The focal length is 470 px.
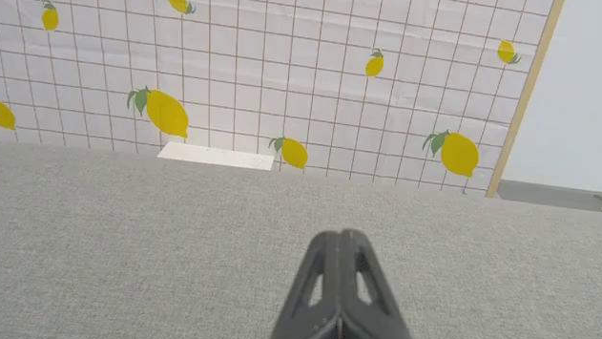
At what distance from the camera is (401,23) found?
33.73 inches

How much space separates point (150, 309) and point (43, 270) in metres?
0.08

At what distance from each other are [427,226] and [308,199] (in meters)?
0.10

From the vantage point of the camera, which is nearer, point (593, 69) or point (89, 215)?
point (89, 215)

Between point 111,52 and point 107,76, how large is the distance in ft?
0.16

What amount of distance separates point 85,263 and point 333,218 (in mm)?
184

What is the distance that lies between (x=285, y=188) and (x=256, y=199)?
3.5 cm

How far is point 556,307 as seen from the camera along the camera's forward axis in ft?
0.99

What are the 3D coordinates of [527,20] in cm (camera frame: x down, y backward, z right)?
(-26.6, -83.9, 40.3)

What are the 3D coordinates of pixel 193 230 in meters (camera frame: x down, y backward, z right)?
(0.045, -0.344, -0.080)

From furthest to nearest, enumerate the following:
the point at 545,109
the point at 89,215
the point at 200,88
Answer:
the point at 545,109
the point at 200,88
the point at 89,215

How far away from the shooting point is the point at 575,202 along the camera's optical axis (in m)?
1.19

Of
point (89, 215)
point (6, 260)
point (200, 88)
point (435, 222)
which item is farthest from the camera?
point (200, 88)

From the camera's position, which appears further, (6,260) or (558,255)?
(558,255)

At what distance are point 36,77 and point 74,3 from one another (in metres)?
0.18

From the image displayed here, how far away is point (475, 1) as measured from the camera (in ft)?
2.73

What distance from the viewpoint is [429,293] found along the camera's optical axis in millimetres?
302

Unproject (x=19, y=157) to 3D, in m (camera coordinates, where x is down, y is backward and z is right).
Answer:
(-0.011, -0.433, -0.256)

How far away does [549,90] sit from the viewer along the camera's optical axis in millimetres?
1049

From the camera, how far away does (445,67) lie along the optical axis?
2.899 feet

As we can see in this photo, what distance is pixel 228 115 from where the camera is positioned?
3.134 ft

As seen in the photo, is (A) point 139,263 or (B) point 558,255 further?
(B) point 558,255

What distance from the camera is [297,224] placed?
0.36 metres
